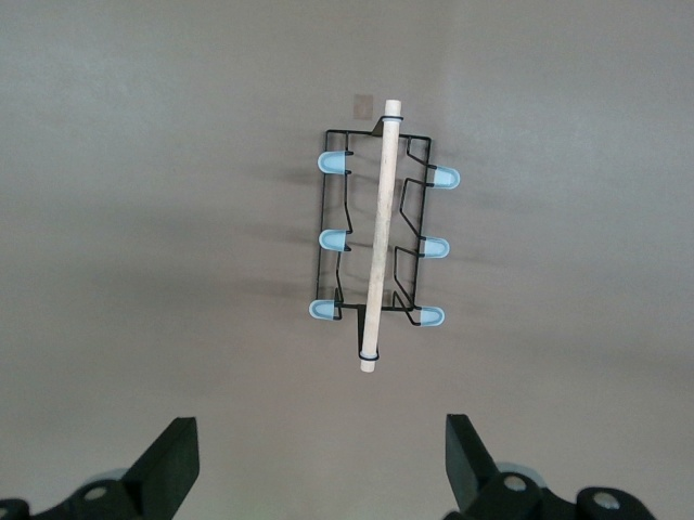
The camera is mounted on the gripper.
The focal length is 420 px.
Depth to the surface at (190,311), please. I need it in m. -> 0.573 m.
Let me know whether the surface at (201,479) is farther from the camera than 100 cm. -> No.
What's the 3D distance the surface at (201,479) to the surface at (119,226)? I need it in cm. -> 39.0 cm.
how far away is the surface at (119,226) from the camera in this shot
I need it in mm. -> 549 mm.
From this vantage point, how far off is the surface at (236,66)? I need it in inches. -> 20.0 in.
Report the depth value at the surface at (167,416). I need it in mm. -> 606 mm.
